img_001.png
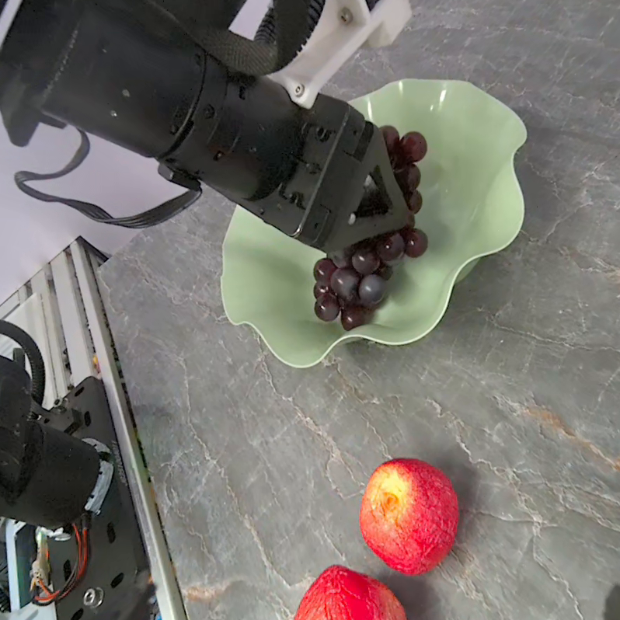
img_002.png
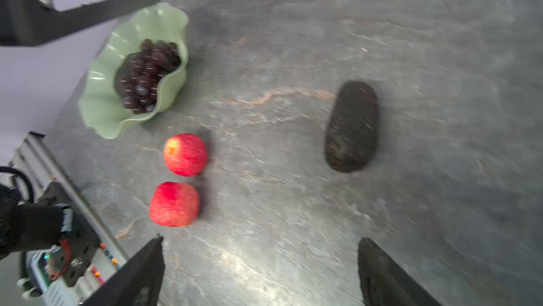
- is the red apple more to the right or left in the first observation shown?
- right
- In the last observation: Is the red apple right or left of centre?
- left
